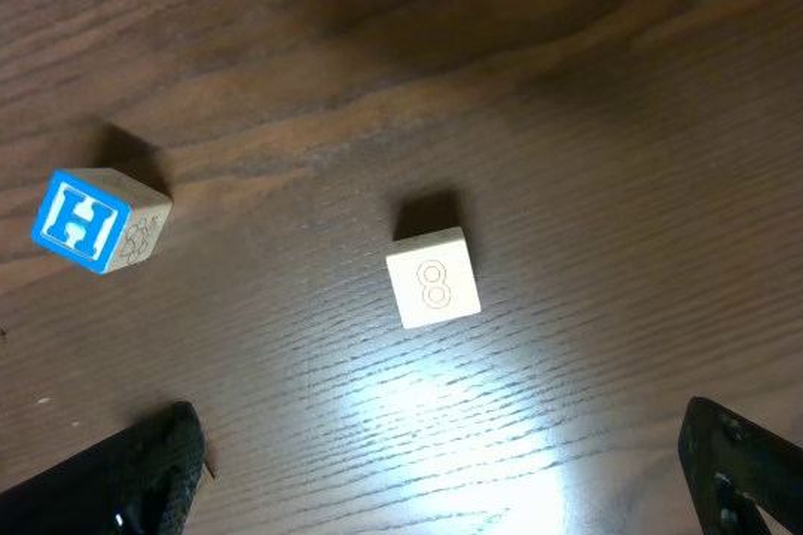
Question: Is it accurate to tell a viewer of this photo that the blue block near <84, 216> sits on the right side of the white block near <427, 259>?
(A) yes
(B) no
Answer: (B) no

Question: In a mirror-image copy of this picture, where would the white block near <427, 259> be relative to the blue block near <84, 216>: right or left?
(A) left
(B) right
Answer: (A) left

